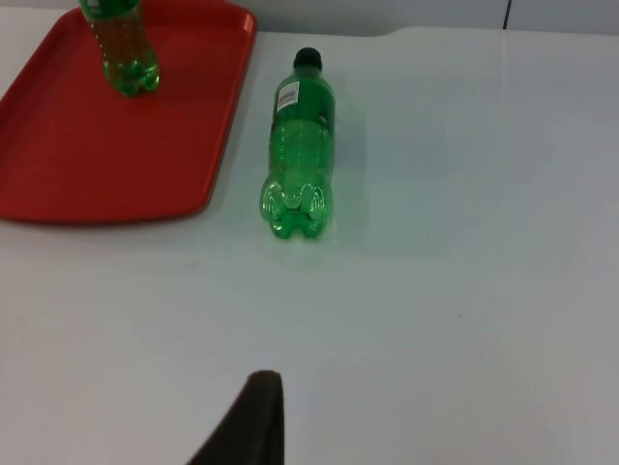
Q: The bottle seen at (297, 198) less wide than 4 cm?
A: Nope
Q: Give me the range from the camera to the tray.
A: The camera is 59.6 cm from the tray.
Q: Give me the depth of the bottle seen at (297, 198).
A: The depth is 48.0 cm.
